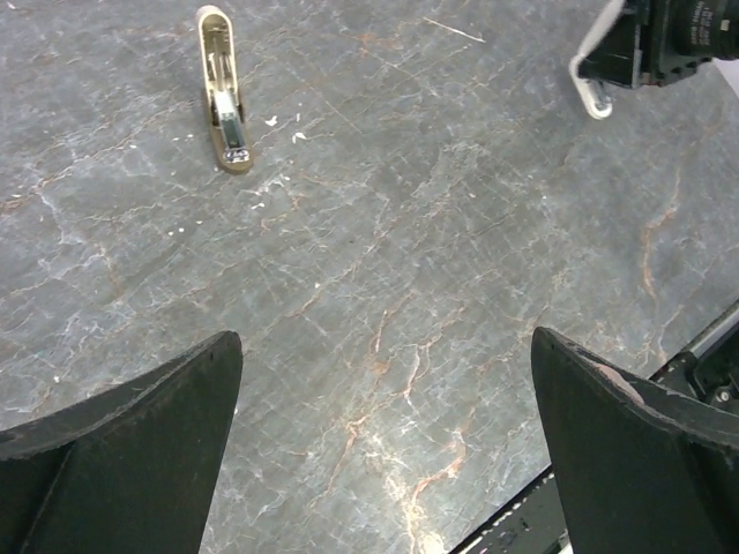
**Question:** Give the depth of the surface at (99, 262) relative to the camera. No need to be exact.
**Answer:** 13in

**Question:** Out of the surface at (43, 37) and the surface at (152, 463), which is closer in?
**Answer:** The surface at (152, 463)

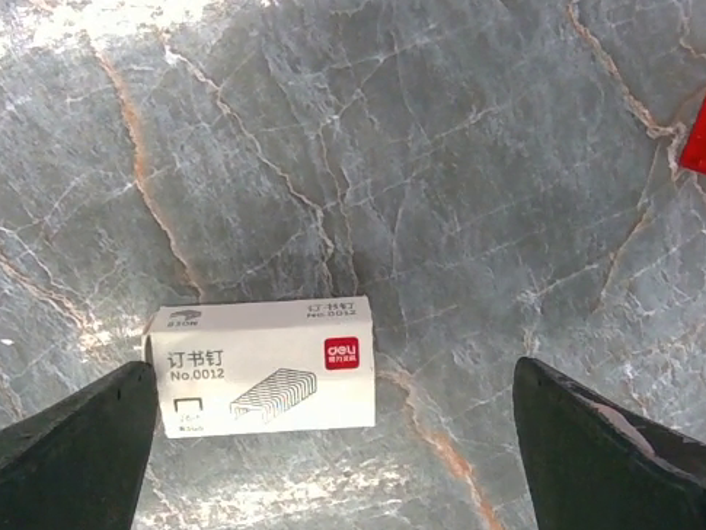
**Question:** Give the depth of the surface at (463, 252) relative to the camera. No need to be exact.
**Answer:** 6in

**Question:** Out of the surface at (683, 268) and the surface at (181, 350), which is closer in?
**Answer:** The surface at (181, 350)

